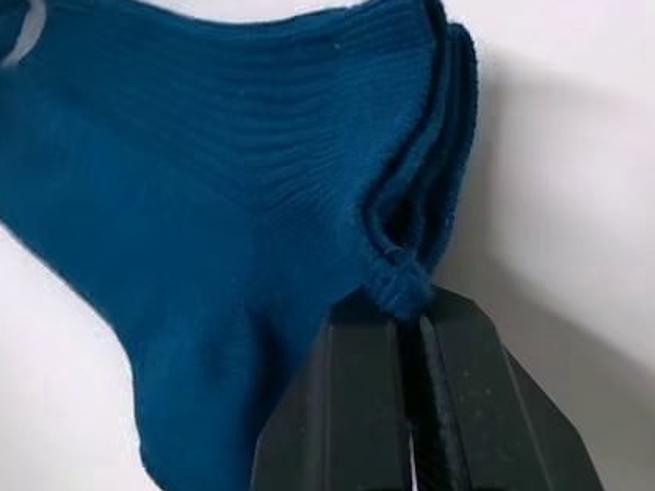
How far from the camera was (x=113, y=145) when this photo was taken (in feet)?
0.557

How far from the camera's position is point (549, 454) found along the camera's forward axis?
6.2 centimetres

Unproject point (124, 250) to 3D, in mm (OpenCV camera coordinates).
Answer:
(-52, 1, 158)

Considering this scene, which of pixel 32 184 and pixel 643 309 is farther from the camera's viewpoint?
pixel 32 184

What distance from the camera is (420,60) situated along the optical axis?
110mm

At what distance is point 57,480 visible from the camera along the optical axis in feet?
0.525

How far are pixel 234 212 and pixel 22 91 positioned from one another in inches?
4.13

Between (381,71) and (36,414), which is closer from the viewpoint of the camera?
(381,71)

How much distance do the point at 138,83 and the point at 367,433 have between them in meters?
0.137

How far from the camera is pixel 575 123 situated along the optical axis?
4.27 inches

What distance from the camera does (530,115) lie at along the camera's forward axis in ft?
0.368

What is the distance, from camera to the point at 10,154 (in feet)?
0.638

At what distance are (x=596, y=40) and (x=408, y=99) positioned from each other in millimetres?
38

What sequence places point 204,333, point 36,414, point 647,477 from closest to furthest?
point 647,477, point 204,333, point 36,414

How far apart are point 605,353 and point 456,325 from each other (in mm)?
38

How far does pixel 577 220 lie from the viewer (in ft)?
0.344

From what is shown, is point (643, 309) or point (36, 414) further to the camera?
point (36, 414)

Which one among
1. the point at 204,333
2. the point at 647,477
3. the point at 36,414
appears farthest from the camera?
the point at 36,414

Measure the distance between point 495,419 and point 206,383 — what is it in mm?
74

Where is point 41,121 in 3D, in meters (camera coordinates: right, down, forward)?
(-0.088, -0.038, 0.188)

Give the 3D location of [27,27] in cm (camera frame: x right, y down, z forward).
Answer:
(-10.0, -7.2, 20.2)

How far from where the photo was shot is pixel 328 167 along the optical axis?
0.120m
